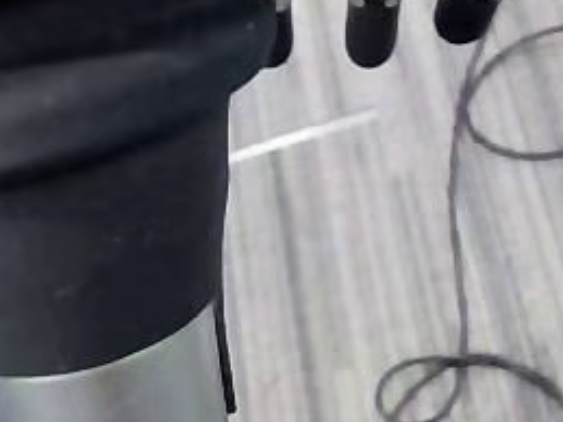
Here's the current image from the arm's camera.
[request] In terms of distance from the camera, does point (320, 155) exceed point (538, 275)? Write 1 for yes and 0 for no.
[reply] 1
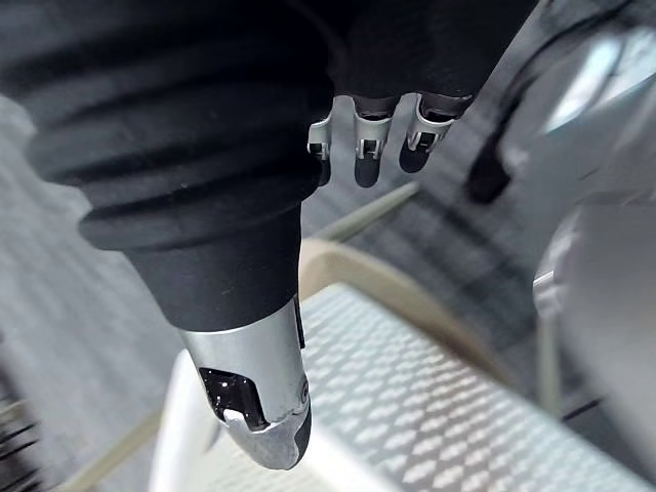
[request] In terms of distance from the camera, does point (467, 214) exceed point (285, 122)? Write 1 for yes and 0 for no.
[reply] 1
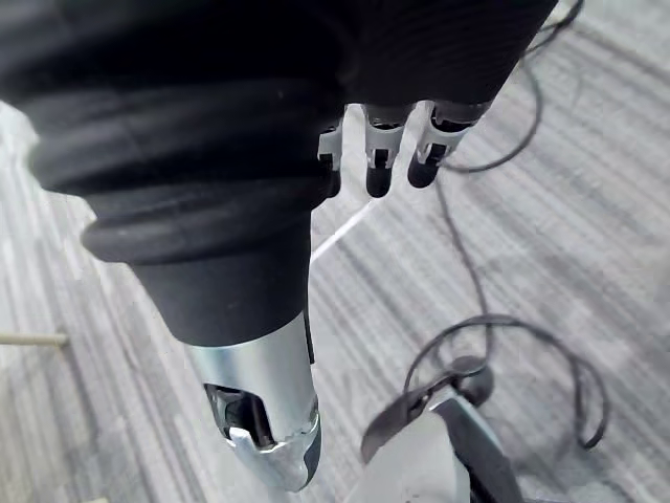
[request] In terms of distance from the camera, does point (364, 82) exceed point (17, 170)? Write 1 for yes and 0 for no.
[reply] 0
